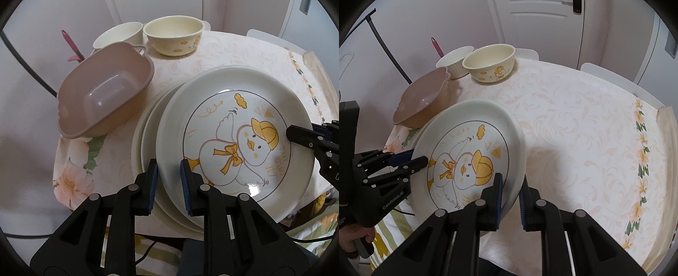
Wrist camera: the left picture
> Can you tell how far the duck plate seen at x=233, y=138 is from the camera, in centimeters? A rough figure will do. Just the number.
14
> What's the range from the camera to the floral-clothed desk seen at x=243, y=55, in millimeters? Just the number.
215
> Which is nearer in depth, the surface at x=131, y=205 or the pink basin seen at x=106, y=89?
surface at x=131, y=205
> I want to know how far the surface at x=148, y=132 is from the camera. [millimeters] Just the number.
137
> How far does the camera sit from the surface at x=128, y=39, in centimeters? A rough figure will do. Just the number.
20
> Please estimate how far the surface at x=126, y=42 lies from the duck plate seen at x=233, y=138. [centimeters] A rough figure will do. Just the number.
22
